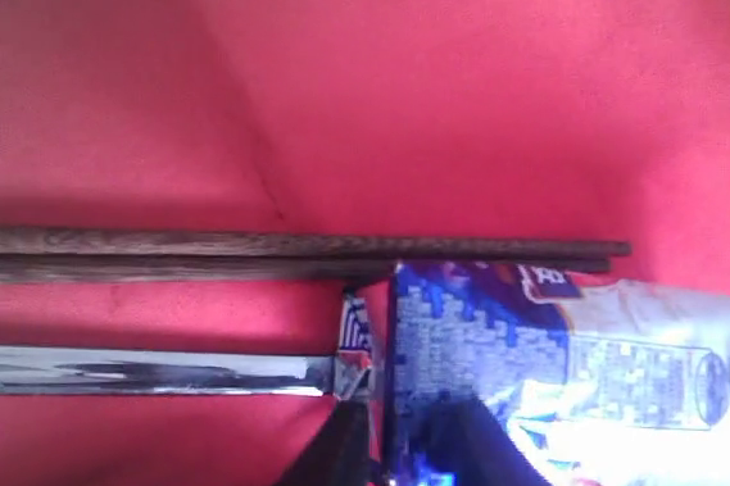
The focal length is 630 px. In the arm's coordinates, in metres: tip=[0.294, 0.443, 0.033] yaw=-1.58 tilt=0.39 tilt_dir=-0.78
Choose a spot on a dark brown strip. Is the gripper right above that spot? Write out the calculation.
Dark brown strip: at (18, 240)
Going straight down, the gripper lands at: (416, 450)
Offset right in the image ~ -0.076 m
Offset up in the image ~ 0.037 m
Image right, in the arm's axes = (cos(yaw), sin(yaw)) = (cos(-1.58), sin(-1.58)) = (-0.009, -1.000)
Image up, in the arm's axes = (-sin(yaw), cos(yaw)) = (1.000, -0.009)
Move = offset right * image right + offset up * image up = -0.076 * (-0.009, -1.000) + 0.037 * (1.000, -0.009) = (0.038, 0.076) m
Goal = tip + move = (0.294, 0.443) + (0.038, 0.076) = (0.332, 0.519) m
Length of the move = sqrt(0.038**2 + 0.076**2) = 0.085 m
Lined up (within 0.02 m)? 0.085 >= 0.02, so no
